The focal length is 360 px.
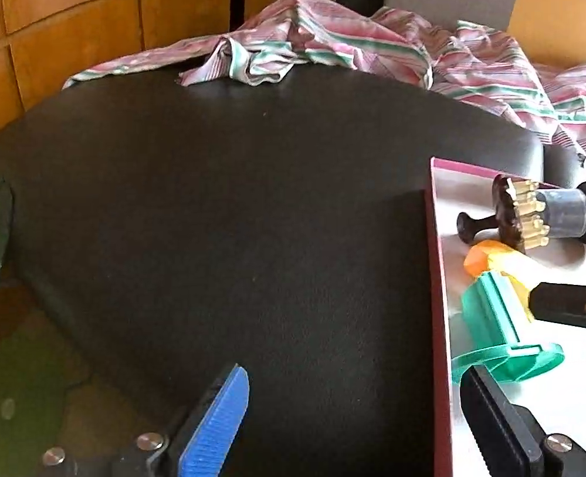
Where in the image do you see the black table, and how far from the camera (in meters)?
(239, 224), 0.280 meters

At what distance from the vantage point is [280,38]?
2.021 feet

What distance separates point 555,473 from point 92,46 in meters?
1.046

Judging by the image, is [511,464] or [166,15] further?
[166,15]

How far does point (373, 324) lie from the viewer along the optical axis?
0.697 ft

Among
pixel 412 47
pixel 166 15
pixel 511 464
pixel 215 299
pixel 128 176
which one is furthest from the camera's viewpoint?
pixel 166 15

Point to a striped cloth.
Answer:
(385, 48)

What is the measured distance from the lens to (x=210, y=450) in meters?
0.081

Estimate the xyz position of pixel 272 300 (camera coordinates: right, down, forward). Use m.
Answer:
(-0.013, 0.039, 0.227)

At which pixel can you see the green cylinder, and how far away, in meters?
[500,330], 0.161 meters

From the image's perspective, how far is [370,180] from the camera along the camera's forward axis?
1.072 ft

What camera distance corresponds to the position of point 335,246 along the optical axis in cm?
26.3

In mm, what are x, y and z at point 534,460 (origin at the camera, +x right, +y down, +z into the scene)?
(51, 48, 54)

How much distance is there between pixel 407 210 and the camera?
0.295m

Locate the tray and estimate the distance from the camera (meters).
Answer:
[579,418], 0.145 meters

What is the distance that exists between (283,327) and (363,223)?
0.374 feet

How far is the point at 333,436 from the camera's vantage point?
16.1 cm

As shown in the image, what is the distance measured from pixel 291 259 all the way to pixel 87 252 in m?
0.170

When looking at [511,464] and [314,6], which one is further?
[314,6]

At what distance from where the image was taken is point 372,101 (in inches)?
18.52

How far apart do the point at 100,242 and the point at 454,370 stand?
274mm
